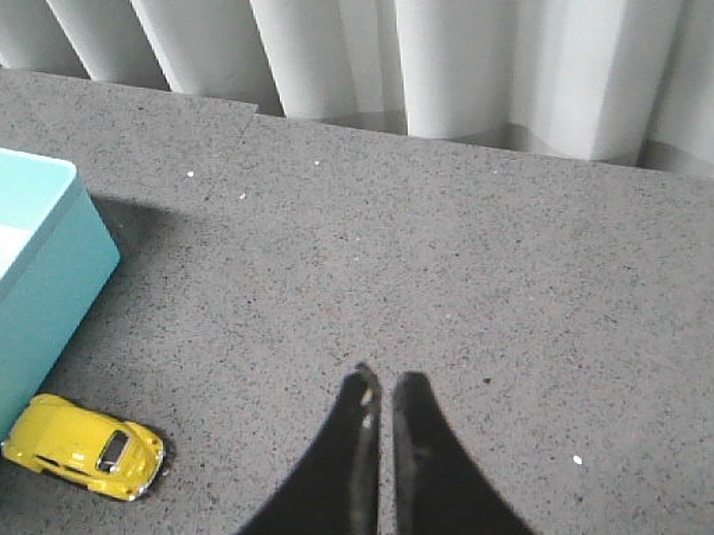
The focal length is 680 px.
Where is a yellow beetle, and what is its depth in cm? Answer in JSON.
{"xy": [113, 456], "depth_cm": 42.9}
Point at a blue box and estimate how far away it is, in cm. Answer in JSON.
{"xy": [22, 252], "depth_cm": 44.5}
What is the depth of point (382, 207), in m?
0.56
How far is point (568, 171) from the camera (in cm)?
56.4
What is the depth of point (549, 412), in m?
0.45
